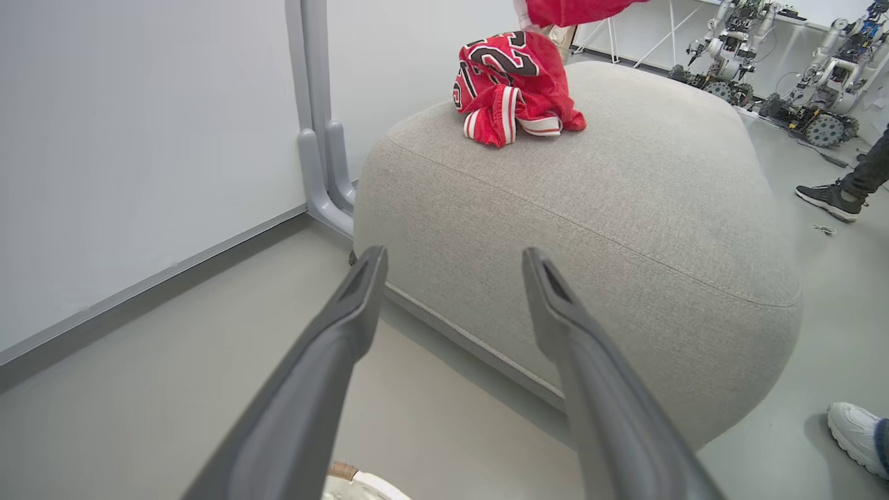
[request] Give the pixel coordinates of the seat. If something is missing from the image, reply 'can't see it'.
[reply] [590, 208]
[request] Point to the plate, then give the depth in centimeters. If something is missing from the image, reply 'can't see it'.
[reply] can't see it
